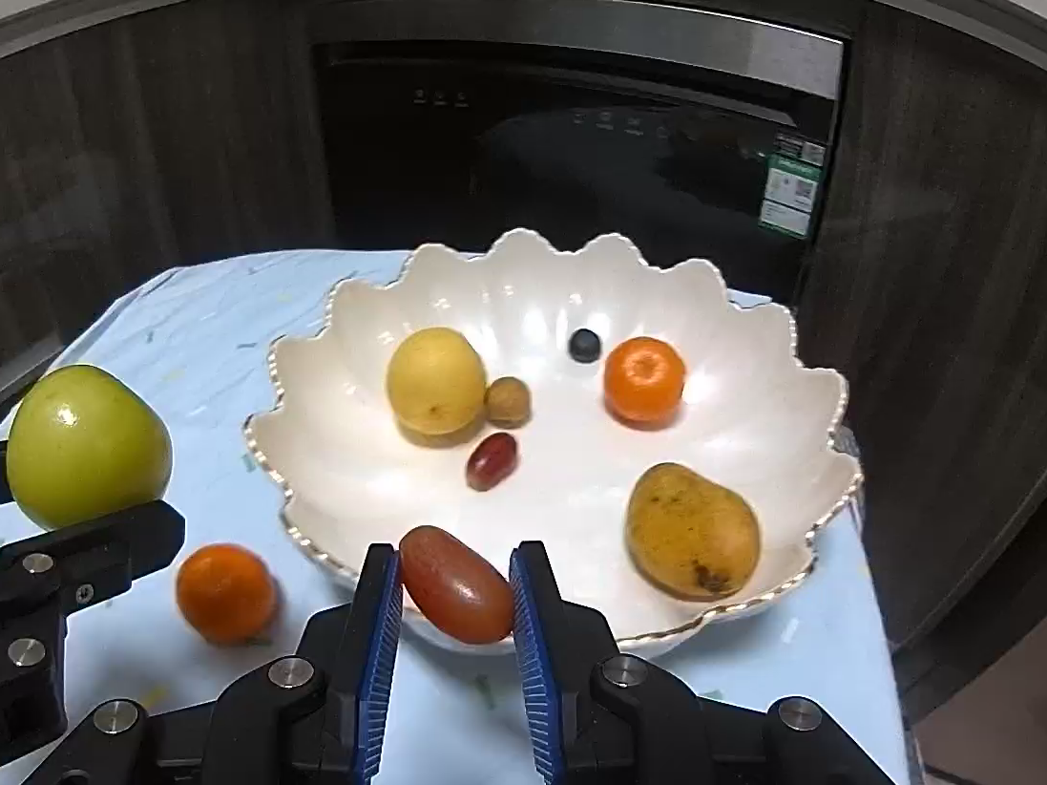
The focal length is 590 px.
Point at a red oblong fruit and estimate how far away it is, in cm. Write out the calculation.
Position in the image: (457, 590)
Opposite edges: (428, 619), (479, 556)
Size in the image = √((479 − 428)² + (619 − 556)²) = 81 px
Physical size ≈ 1.7 cm
Depth = focal length × physical size / size in the image = 590 × 1.7 / 81 = 12.4 cm
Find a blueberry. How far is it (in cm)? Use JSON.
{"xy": [585, 349], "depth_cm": 36.3}
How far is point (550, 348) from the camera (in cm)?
37.1
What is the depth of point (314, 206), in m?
0.777
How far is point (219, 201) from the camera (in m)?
0.669
